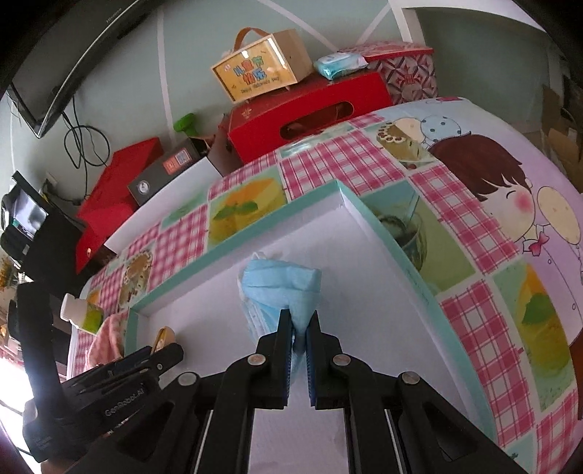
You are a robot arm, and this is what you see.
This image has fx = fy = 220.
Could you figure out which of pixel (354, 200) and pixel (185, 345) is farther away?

Pixel (185, 345).

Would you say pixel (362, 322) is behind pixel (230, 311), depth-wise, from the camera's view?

No.

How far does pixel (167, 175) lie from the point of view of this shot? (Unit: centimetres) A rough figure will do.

37 centimetres.

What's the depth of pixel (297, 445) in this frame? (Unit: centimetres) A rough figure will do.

11 centimetres.

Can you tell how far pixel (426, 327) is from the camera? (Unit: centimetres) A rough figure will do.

12 centimetres.

